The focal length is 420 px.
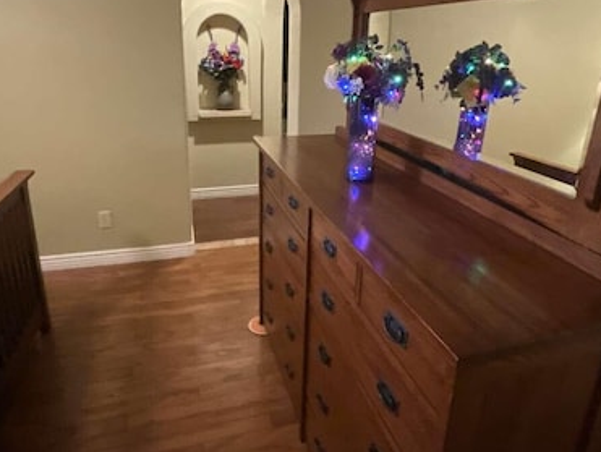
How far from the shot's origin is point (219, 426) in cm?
183

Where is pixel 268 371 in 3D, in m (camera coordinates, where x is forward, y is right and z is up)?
(2.11, -0.15, -0.67)

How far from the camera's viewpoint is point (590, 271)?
35.4 inches

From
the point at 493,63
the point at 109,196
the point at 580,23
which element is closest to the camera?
the point at 580,23

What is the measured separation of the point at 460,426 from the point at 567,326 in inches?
9.9

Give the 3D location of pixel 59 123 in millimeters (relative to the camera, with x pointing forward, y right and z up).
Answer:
(2532, -1482, 642)

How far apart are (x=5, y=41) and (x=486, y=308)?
2.77 meters

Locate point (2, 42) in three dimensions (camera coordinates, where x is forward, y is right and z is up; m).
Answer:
(2.27, -1.69, 1.05)

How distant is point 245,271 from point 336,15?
1.85m

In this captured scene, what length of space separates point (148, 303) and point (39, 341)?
21.9 inches

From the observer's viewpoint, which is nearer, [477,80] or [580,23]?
[580,23]

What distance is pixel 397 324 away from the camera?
2.87 ft

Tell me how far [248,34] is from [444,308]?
11.9 feet

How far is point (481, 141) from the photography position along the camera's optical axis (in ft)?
3.99

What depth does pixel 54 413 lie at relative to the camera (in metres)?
1.87

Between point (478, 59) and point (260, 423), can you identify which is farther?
point (260, 423)

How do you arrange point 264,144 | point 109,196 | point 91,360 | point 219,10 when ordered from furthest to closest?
point 219,10 → point 109,196 → point 91,360 → point 264,144

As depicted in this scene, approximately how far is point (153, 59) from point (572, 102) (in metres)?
2.32

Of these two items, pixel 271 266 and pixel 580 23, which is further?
pixel 271 266

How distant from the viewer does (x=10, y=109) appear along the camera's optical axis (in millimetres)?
2433

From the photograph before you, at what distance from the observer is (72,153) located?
2.63 m

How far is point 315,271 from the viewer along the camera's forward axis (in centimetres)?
137

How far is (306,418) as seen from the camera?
5.51 ft
